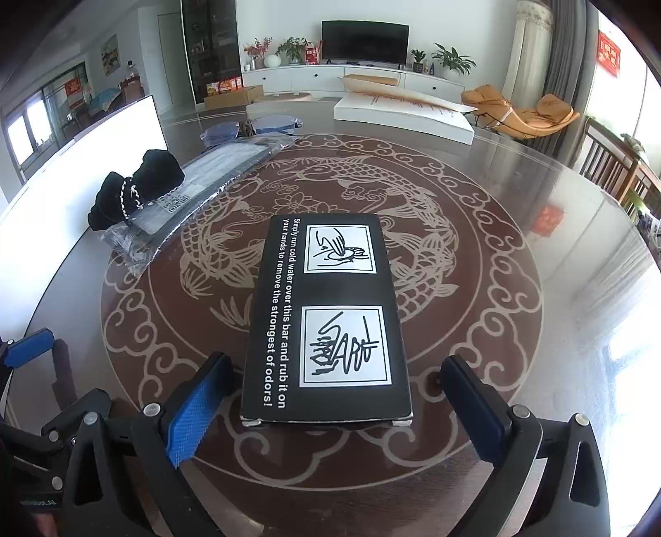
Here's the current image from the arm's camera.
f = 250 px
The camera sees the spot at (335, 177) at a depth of 0.213 m.
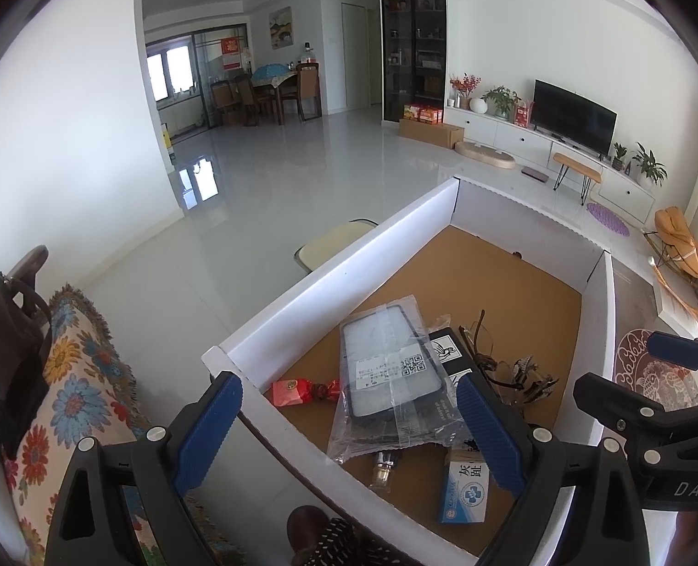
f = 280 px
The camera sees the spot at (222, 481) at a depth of 0.563 m.
